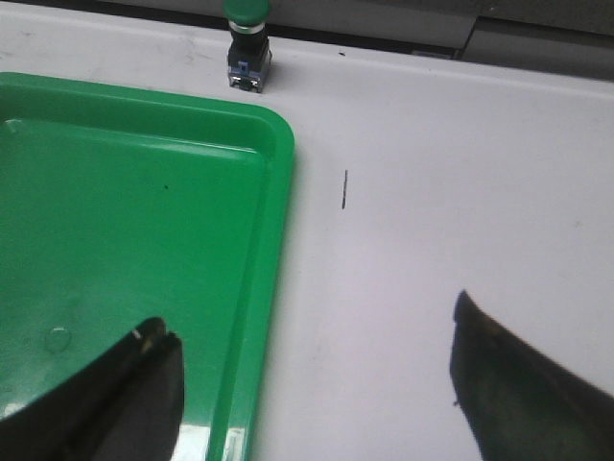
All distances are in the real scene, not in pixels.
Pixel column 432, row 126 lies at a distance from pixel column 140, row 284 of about 0.279 meters.
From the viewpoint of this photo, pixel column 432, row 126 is 0.424 meters away.
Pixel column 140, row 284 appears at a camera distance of 0.324 meters.
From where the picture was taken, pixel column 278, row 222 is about 0.329 meters away.
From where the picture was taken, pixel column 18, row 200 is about 0.349 meters away.
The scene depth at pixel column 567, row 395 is 0.075 meters.
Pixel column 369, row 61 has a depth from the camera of 0.460 meters.
